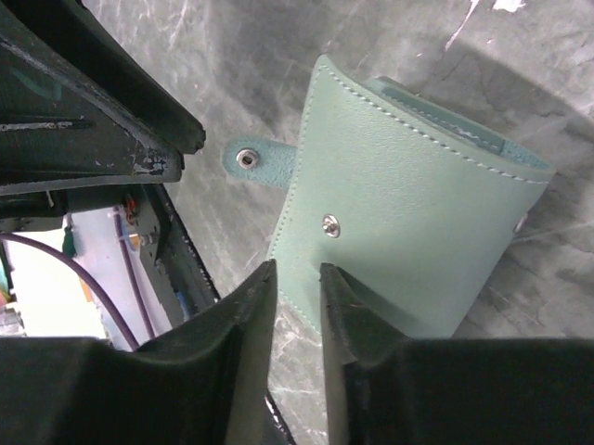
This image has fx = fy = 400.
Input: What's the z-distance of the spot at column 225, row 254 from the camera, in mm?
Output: 288 millimetres.
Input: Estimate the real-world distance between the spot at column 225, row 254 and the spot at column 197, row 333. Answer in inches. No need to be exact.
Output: Somewhere around 8 inches.
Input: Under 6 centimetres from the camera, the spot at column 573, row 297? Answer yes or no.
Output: no
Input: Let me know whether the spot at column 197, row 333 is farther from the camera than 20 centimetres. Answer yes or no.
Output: no
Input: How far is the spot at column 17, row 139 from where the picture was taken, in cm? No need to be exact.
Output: 15 centimetres.
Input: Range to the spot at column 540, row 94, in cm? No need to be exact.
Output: Roughly 11 centimetres from the viewpoint.
